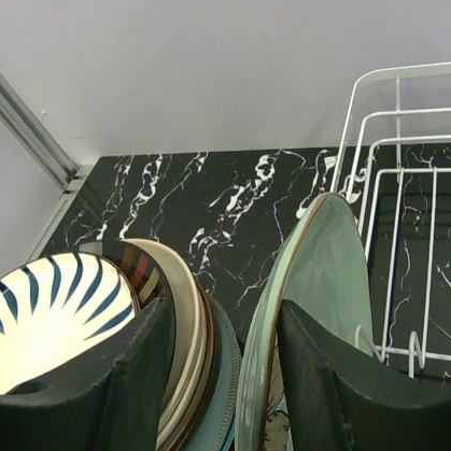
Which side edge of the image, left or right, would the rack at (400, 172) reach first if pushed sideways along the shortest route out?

right

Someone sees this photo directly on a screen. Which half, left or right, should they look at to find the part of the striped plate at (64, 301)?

left

